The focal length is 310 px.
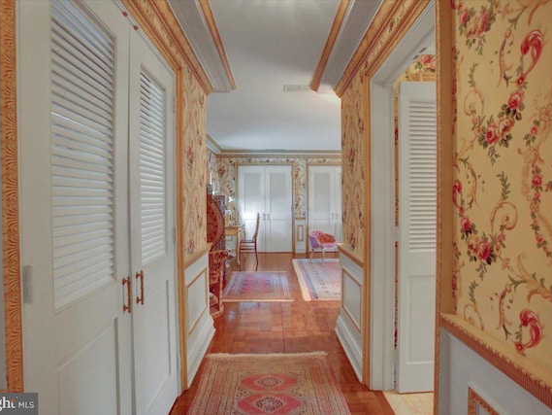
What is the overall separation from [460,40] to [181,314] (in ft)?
6.85

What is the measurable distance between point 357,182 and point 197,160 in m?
1.33

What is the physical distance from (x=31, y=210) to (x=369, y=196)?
1791 mm

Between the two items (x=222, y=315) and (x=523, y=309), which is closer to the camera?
(x=523, y=309)

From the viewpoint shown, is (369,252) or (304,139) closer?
(369,252)

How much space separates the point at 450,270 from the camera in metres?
1.10

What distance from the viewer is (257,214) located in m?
7.54

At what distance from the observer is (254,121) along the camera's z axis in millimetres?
4643

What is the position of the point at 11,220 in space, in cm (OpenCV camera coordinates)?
(-61, 3, 72)

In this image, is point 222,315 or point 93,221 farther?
point 222,315

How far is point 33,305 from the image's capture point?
0.80 metres

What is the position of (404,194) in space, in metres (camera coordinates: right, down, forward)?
(0.85, -0.08, 2.01)

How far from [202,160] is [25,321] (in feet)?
6.98

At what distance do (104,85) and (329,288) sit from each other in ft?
13.2

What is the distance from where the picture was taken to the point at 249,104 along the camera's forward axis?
12.3 feet

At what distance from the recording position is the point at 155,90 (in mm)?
1728

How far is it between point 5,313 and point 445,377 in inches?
52.9

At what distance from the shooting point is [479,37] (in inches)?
37.4

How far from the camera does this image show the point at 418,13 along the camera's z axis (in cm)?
135

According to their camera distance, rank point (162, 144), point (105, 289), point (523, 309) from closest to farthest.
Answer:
point (523, 309) → point (105, 289) → point (162, 144)

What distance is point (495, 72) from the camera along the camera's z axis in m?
0.89

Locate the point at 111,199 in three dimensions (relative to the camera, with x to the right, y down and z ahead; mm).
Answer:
(-661, -31, 1239)

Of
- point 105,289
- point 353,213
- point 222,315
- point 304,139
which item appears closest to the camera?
point 105,289
